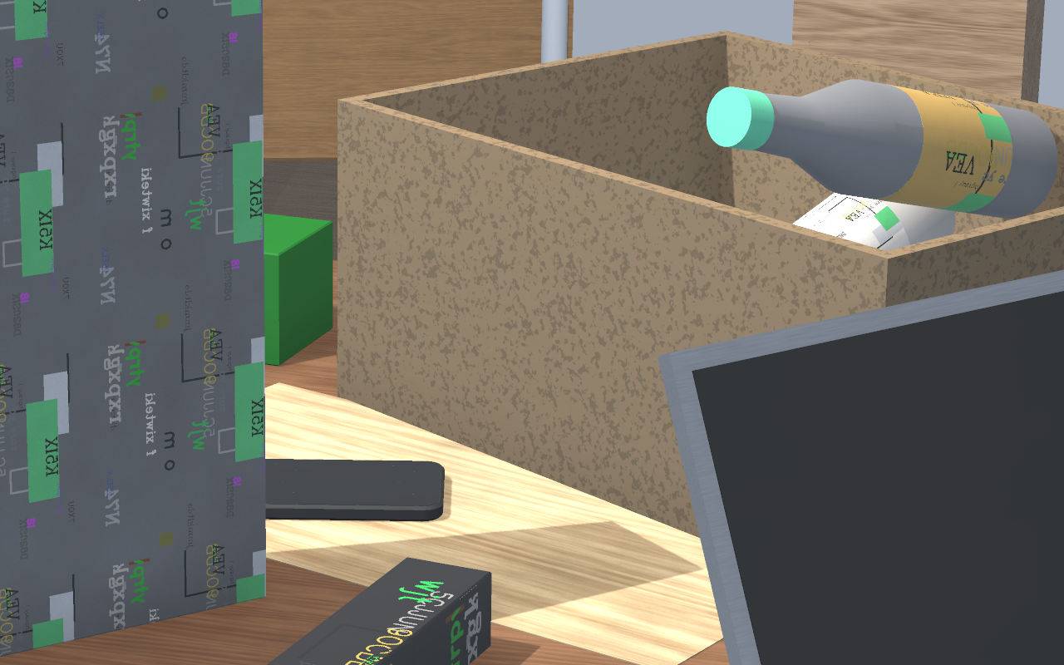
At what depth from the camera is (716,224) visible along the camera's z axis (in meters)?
1.548

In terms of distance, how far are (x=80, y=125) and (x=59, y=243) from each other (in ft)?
0.171

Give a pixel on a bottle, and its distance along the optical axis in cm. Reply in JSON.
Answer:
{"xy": [898, 145], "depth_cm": 164.6}

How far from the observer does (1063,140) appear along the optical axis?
5.754ft

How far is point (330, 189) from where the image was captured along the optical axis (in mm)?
5693

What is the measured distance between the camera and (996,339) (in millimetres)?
1368

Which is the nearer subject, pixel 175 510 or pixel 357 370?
pixel 175 510

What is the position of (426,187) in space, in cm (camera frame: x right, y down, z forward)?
(-5.6, -7.7, 170.8)

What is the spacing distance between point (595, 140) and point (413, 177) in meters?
0.194

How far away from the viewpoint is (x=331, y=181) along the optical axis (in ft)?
18.843

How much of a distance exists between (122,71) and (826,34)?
5.554 feet

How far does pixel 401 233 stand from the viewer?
1.731 meters

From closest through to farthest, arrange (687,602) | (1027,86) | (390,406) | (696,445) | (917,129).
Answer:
(696,445) → (687,602) → (917,129) → (390,406) → (1027,86)

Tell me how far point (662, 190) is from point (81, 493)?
329 mm

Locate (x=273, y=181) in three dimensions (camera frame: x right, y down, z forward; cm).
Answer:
(-45.9, -26.8, 573.6)

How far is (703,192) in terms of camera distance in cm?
195.0

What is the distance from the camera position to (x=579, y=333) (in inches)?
64.47

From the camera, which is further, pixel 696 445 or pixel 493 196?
pixel 493 196
